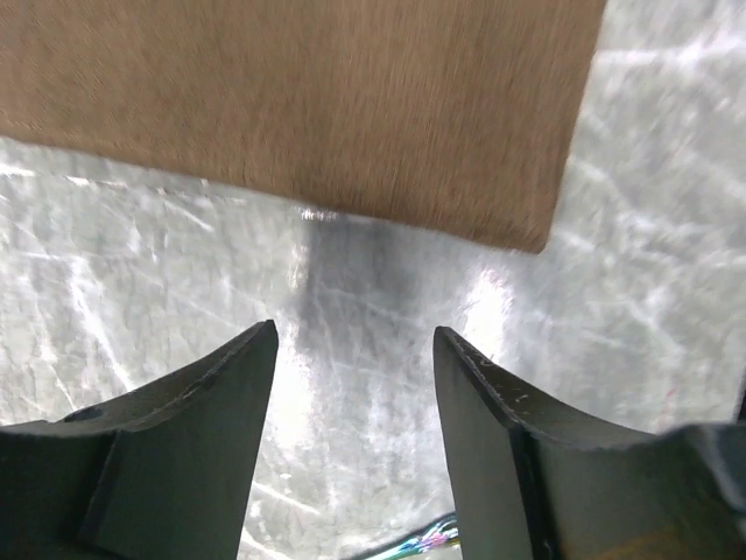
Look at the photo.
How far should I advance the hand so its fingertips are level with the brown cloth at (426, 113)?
The brown cloth at (426, 113): 9.2 centimeters.
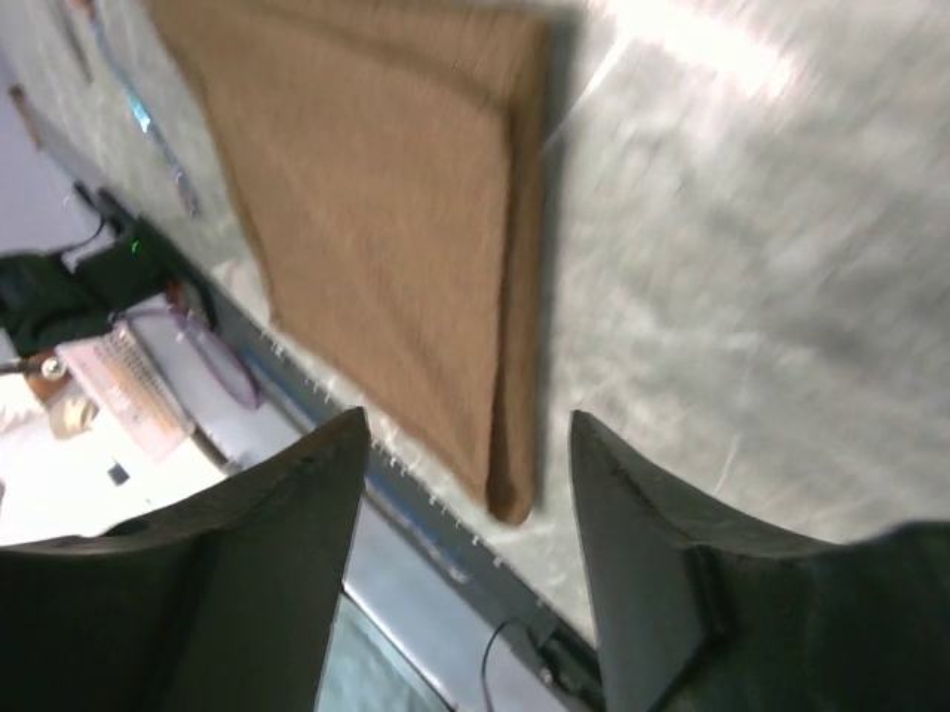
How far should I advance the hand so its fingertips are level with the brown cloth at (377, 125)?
The brown cloth at (377, 125): 12.5 centimeters.
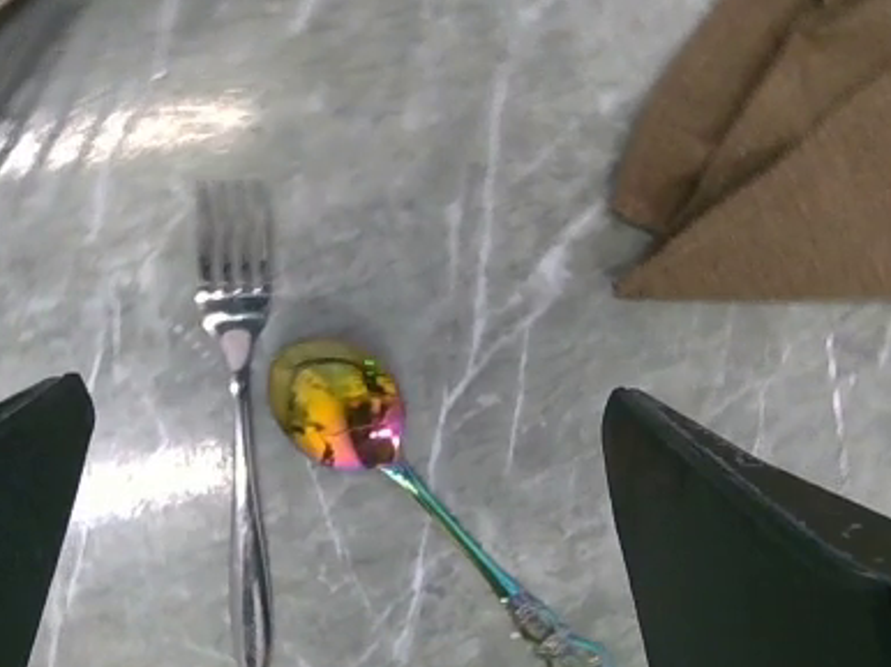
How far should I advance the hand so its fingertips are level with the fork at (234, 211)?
The fork at (234, 211): 15.0 centimeters.
